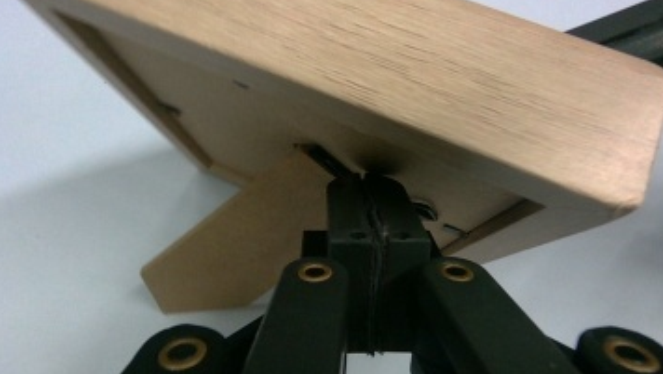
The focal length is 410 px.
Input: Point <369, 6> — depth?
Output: 65 mm.
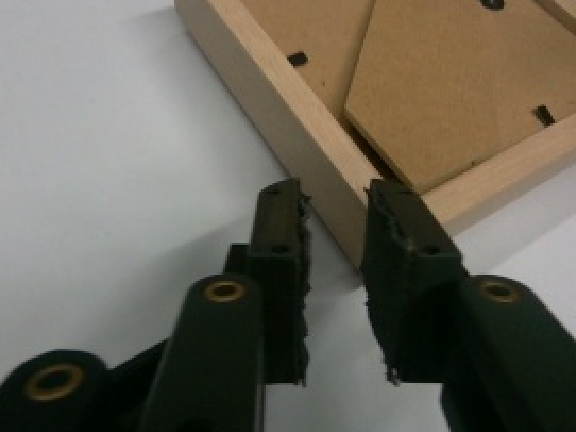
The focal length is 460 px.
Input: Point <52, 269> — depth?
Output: 124 mm.
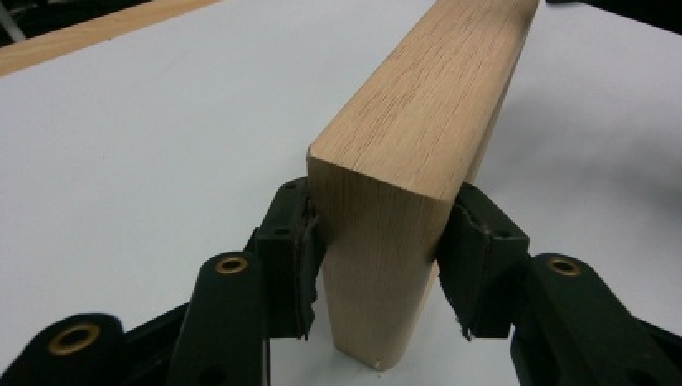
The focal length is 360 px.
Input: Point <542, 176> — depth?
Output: 234 mm.
